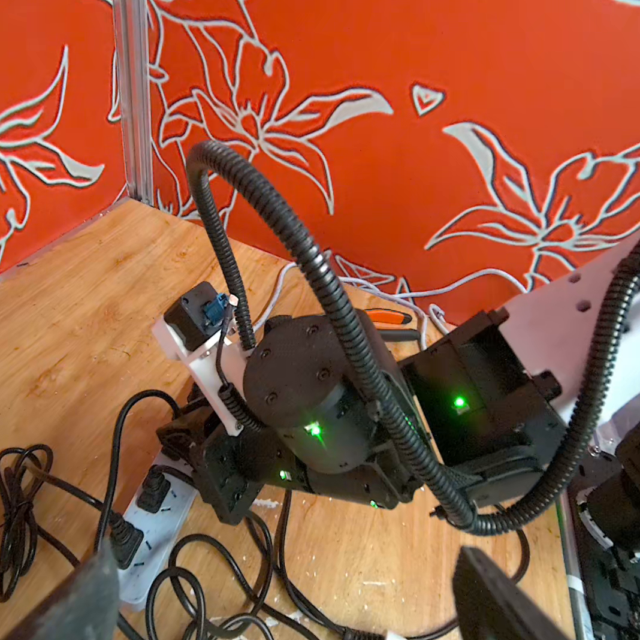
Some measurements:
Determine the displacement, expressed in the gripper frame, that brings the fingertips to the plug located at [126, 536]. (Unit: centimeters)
Left: 11.5 cm; down: 16.5 cm; forward: 14.1 cm.

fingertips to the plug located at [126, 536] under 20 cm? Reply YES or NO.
NO.

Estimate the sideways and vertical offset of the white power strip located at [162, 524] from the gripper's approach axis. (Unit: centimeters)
Left: 9.8 cm; down: 18.5 cm.

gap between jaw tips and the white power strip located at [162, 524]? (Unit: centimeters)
Around 26.9 cm.

